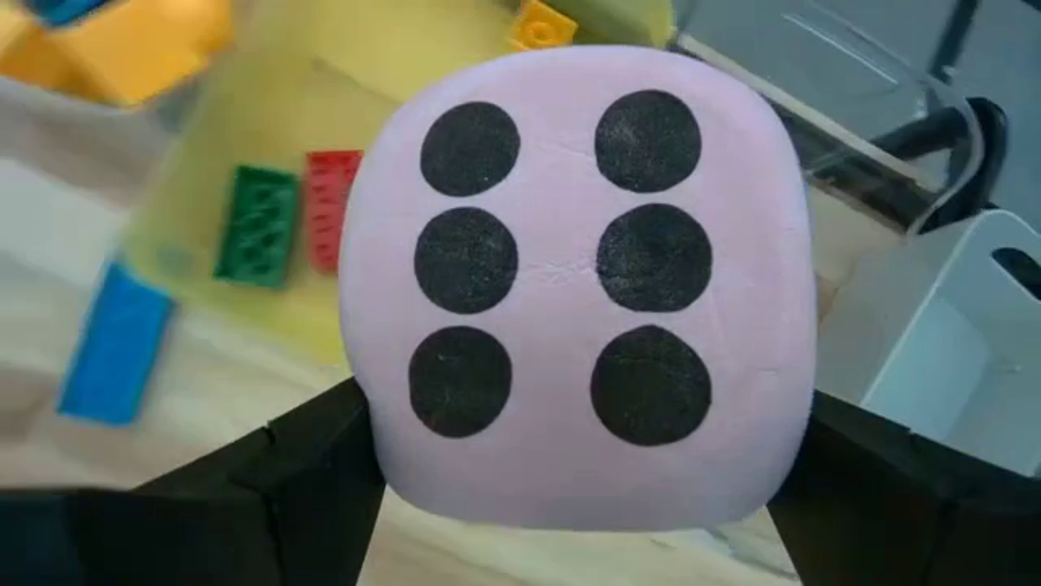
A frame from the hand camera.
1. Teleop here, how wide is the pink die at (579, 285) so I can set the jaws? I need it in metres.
The pink die at (579, 285): about 0.075 metres.
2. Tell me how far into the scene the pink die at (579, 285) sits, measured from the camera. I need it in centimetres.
About 8.1 centimetres.
